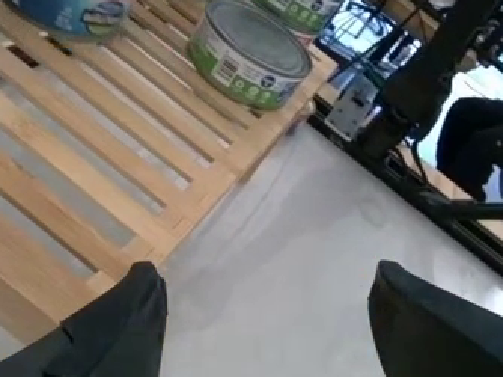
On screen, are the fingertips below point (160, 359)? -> nope
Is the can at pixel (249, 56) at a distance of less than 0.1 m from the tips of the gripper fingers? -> nope
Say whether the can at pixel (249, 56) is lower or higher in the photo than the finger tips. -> higher
